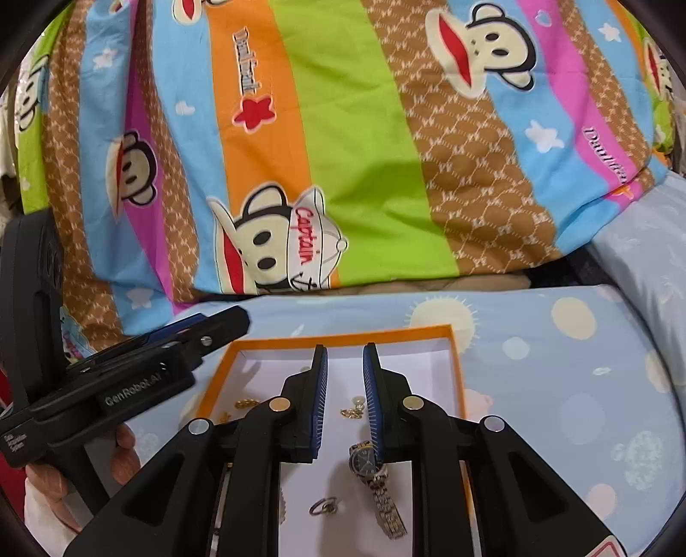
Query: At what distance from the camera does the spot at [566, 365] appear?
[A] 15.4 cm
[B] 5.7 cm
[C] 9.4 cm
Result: [A]
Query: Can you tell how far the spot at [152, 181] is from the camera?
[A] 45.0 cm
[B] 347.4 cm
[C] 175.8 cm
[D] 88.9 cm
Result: [A]
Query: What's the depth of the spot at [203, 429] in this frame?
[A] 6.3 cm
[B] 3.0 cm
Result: [A]
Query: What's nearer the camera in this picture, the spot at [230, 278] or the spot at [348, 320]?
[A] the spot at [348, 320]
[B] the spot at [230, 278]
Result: [A]
